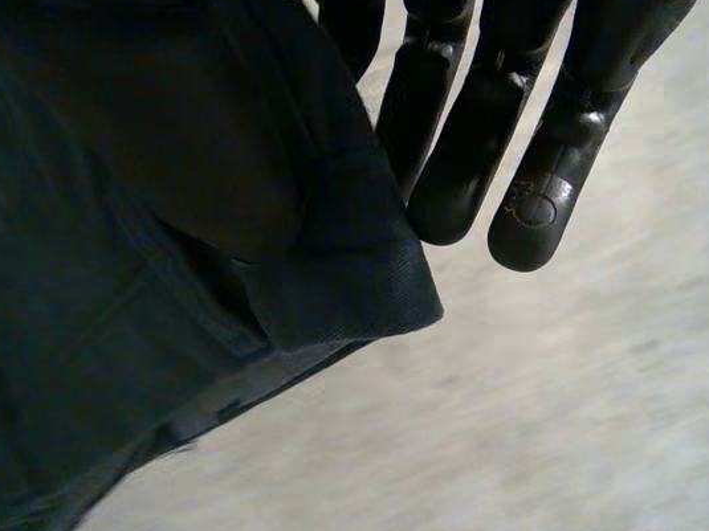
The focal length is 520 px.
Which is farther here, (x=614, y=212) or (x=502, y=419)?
(x=614, y=212)

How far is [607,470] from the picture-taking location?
0.575 m

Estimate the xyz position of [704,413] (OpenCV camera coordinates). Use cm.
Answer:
(42.6, 18.1, 62.6)

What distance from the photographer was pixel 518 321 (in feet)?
1.961

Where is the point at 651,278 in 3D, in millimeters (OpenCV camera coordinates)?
(380, 17, 660)

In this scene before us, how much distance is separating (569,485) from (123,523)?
1.451 ft

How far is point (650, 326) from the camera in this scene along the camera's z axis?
2.100ft

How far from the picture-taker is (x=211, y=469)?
18.76 inches

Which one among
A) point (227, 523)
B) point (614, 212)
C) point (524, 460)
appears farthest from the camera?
point (614, 212)

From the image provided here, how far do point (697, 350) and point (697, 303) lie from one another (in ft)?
0.202

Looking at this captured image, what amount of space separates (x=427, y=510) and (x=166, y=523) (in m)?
0.243

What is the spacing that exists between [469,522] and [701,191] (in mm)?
555

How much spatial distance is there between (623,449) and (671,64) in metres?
0.570

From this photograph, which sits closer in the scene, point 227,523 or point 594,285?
point 227,523

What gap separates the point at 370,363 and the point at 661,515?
37.4 cm

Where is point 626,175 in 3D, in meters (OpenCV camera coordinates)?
(0.367, -0.122, 0.694)

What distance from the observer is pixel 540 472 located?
1.821 feet

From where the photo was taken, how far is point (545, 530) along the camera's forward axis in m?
0.540

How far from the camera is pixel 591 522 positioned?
554mm

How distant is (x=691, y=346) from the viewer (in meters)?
0.647

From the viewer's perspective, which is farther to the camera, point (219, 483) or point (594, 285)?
point (594, 285)

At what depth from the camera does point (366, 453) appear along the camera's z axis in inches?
20.29

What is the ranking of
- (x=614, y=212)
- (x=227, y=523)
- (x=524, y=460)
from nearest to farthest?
(x=227, y=523)
(x=524, y=460)
(x=614, y=212)
